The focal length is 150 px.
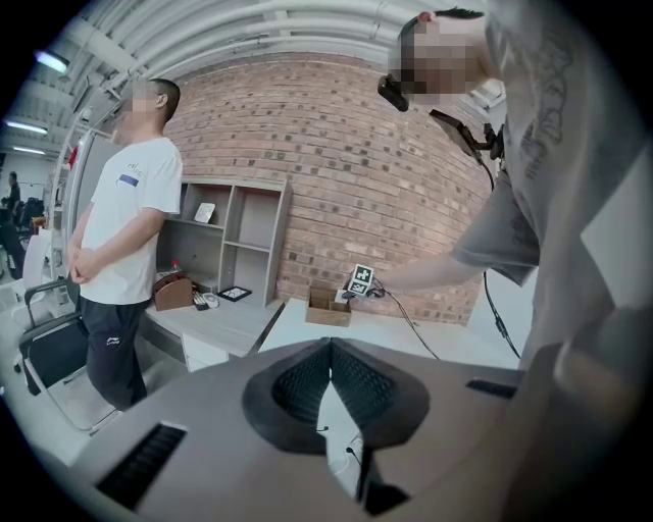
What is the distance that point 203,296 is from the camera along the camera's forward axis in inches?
22.77

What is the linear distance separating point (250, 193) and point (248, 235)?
0.744 ft

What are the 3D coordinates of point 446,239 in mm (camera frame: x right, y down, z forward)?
(731, -140, 801)

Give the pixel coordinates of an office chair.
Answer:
(51, 351)

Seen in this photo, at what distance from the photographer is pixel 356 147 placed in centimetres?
72.5

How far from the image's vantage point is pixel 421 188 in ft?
2.485

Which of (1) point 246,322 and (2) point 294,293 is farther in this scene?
(2) point 294,293

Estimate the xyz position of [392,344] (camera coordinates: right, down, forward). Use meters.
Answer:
(0.278, 0.350, 0.580)

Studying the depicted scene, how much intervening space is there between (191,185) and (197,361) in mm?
866

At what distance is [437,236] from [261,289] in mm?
1069

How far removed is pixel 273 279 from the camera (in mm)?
776

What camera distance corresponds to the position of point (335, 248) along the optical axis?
0.805 m

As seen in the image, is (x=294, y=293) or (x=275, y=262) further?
(x=294, y=293)

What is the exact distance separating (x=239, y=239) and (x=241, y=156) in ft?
1.611

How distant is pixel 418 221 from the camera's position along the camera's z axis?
0.786 m

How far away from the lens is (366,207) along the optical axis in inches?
30.48

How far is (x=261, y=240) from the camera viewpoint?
789 mm

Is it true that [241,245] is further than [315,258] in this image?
No
